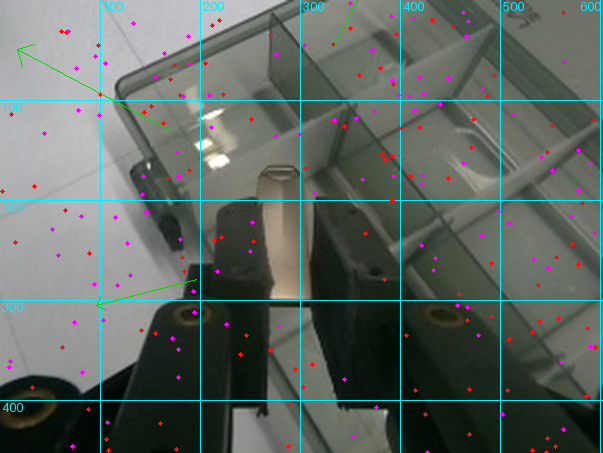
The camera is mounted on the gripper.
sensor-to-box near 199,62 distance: 16.9 cm.
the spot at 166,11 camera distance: 22.2 cm.
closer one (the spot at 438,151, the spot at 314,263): The spot at 314,263.
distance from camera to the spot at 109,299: 17.1 cm.
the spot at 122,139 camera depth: 19.5 cm.
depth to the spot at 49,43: 21.1 cm.
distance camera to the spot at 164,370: 5.8 cm.
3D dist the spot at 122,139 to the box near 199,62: 5.2 cm.
